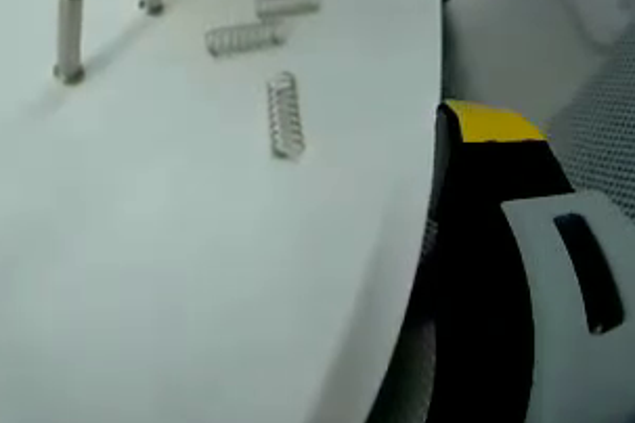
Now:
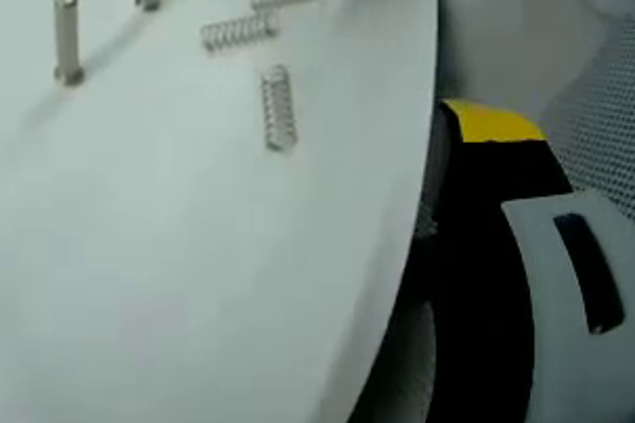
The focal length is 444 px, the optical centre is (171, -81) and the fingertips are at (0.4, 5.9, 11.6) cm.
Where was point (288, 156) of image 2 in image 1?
[295, 164]
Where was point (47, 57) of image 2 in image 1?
[48, 54]
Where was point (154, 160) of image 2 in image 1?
[156, 162]
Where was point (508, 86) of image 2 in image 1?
[511, 98]
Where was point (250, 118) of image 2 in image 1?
[256, 125]
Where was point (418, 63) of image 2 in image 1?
[422, 75]
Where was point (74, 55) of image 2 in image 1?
[76, 53]
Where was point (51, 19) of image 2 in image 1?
[54, 12]
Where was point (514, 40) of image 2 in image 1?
[518, 56]
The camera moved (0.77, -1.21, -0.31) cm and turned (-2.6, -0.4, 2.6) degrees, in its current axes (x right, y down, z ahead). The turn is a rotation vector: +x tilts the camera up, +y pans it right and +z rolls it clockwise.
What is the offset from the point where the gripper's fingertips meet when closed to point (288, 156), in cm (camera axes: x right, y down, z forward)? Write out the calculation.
In image 1: (295, 164)
Lens distortion: large, but it has little effect on this depth
Without the rotation = (295, 164) rotated by (2.6, 0.4, -2.6) degrees = (306, 133)
Parallax in y = 133 - 156 = -23 px
Pixels from centre = 133 - (-81) = 214 px
Depth = (focal length × move down - pixels from centre × move ahead) / parallax = (444 × (-1.21) - 214 × (-0.31)) / (-23) = (-537.24 - (-66.34)) / (-23) = -470.9 / (-23) = 20.5 cm
Right of the camera ≈ 6.2 cm
Down from the camera ≈ 12.6 cm
From the fingertips = (right, down, depth) - fingertips = (6.2, 12.6, 20.5) - (0.4, 5.9, 11.6) = (5.8, 6.7, 8.9) cm
Between the fingers? no
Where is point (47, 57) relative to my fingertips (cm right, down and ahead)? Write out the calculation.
In image 1: (48, 54)
Lens distortion: small
Without the rotation = (48, 54) rotated by (2.6, 0.4, -2.6) degrees = (59, 37)
Parallax in y = 37 - 57 = -20 px
Pixels from centre = 37 - (-81) = 118 px
Depth = (focal length × move down - pixels from centre × move ahead) / parallax = (444 × (-1.21) - 118 × (-0.31)) / (-20) = (-537.24 - (-36.58)) / (-20) = -500.66 / (-20) = 25.0 cm
Right of the camera ≈ -7.5 cm
Down from the camera ≈ 8.3 cm
From the fingertips = (right, down, depth) - fingertips = (-7.5, 8.3, 25.0) - (0.4, 5.9, 11.6) = (-7.9, 2.4, 13.4) cm
Between the fingers? no
